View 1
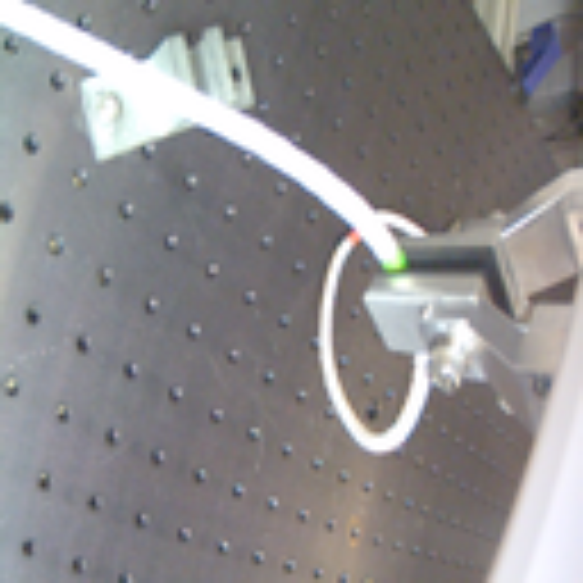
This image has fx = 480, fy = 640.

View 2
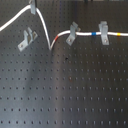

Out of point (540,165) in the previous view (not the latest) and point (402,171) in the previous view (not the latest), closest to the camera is point (402,171) in the previous view (not the latest).
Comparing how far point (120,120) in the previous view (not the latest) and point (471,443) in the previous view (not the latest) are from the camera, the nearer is point (120,120) in the previous view (not the latest).
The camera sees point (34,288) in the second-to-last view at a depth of nineteen centimetres.
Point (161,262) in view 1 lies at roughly twenty-three centimetres from the camera.
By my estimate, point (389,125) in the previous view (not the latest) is thirty-three centimetres from the camera.
